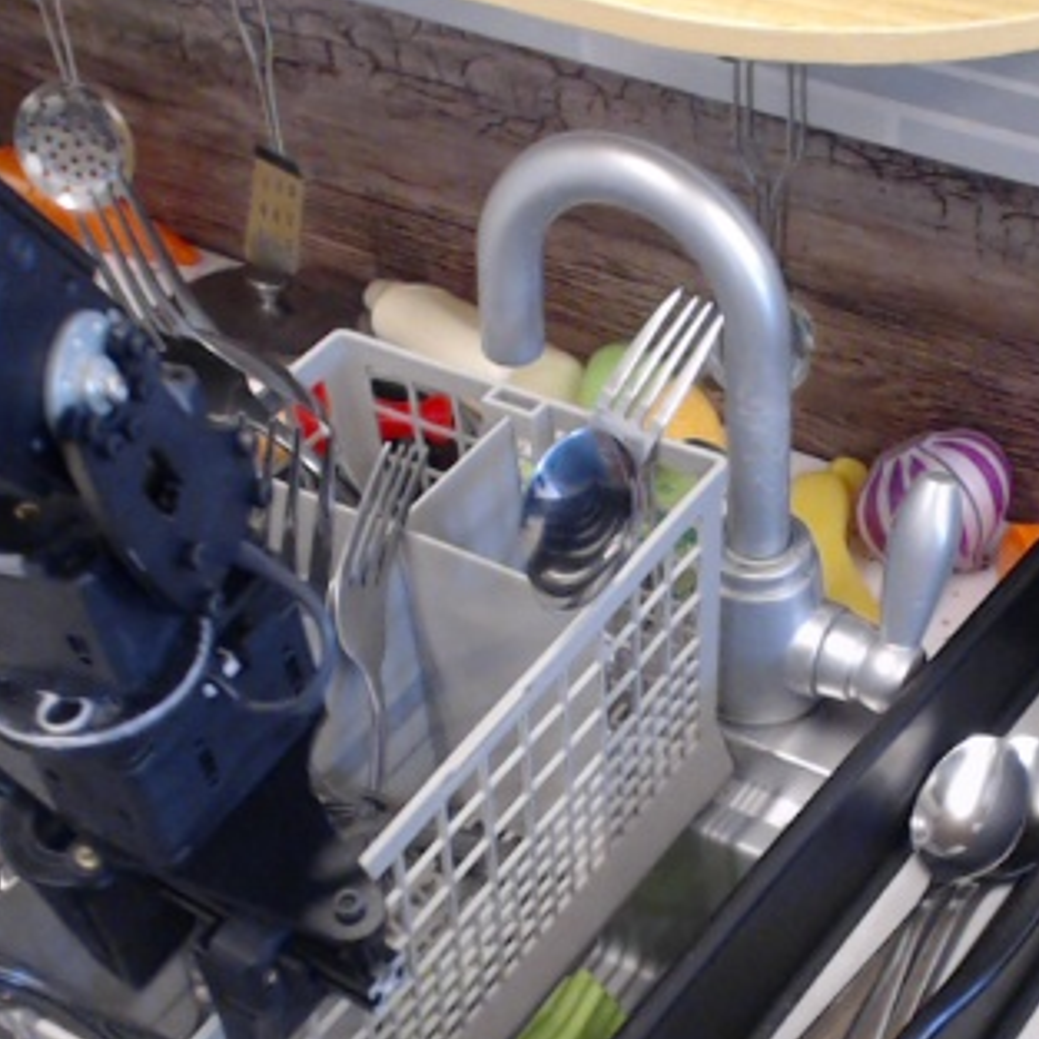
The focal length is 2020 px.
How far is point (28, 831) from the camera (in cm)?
38.3
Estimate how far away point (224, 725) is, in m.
0.35
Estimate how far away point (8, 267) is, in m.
0.26
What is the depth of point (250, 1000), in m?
0.38
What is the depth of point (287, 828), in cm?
36.6
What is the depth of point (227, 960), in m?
0.37
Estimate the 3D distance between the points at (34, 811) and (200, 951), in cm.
4.5
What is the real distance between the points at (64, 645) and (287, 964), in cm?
8.6
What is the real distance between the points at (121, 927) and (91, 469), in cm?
16.1
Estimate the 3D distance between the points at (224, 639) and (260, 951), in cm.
6.1
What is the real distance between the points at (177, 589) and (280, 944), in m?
0.08
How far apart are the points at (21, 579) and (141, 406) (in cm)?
3.5
